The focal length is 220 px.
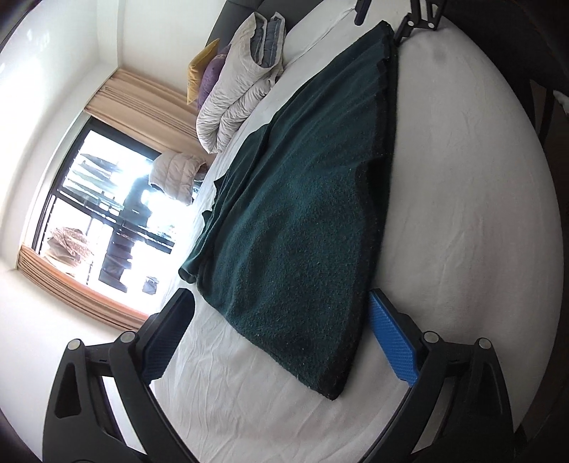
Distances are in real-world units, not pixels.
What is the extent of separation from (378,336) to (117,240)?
4.05 m

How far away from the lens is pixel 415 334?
6.7 centimetres

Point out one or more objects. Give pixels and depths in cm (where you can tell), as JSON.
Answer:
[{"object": "window", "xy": [107, 221]}, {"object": "white bed sheet", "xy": [462, 214]}, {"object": "pale padded jacket", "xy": [178, 175], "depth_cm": 222.8}, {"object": "dark green knit garment", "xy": [302, 199]}]

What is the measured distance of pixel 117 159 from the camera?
2.57 m

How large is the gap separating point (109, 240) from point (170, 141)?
2064 millimetres

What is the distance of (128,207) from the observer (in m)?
2.93

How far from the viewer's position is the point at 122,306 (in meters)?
1.84

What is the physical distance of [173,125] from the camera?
2348 mm

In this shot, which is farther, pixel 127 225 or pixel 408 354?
pixel 127 225

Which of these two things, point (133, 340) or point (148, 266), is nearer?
point (133, 340)

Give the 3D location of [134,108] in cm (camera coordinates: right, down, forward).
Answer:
(-186.5, -161.6, 208.5)

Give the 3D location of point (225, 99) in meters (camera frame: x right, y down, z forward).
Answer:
(-0.323, -0.828, 1.160)

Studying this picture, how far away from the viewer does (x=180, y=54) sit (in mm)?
1799

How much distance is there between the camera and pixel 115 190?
2.60 meters

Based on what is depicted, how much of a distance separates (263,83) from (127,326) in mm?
2504

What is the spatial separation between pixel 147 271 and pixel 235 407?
3.88m

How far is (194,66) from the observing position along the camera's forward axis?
1129 millimetres

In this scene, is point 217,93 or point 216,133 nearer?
point 217,93
